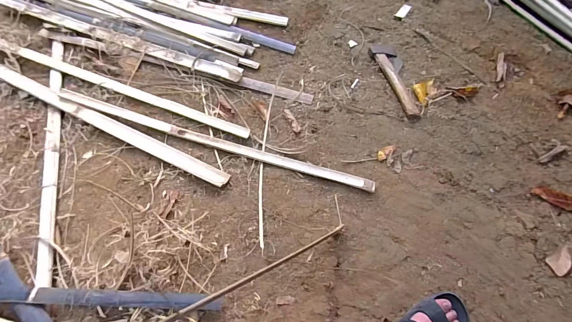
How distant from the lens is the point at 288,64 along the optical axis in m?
1.04

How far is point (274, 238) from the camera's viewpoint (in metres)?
0.77

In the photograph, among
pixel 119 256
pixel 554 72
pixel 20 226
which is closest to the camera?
pixel 119 256

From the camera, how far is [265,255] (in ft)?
2.46

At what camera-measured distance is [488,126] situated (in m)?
0.93

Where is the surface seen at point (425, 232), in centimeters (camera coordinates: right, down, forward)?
(32.1, 16.5, 78.5)

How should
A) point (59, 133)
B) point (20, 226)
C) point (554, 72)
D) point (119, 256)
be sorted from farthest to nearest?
point (554, 72), point (59, 133), point (20, 226), point (119, 256)

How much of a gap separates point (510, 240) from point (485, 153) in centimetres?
22.6

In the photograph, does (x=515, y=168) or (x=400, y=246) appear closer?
(x=400, y=246)

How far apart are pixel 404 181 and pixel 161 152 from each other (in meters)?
0.62

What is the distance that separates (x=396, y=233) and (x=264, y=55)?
638 millimetres

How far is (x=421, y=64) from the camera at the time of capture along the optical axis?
3.430 feet

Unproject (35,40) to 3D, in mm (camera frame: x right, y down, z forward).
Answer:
(-792, -381, 1077)

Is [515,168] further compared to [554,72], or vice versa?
[554,72]

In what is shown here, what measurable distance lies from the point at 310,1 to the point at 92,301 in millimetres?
1078

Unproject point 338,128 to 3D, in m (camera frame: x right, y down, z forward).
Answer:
(0.141, -0.089, 0.923)

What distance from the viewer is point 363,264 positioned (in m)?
0.75

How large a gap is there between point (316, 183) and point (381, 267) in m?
0.24

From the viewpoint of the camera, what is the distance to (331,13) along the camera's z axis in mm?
1146

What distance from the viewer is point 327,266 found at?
74.5cm

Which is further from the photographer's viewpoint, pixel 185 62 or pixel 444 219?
pixel 185 62

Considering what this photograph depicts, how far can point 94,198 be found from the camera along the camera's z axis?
0.82 metres

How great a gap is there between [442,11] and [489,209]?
71.2cm
